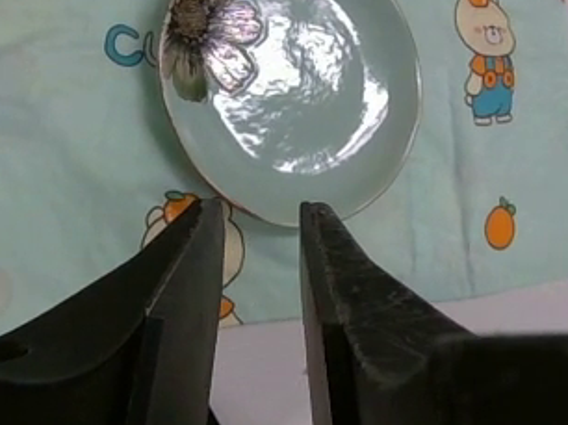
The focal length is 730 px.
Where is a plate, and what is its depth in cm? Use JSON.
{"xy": [290, 69], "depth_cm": 49.1}
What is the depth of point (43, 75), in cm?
41.3
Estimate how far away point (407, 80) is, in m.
0.538
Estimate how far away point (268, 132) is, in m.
0.478
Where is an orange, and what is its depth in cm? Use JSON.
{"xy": [500, 221], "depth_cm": 57.3}
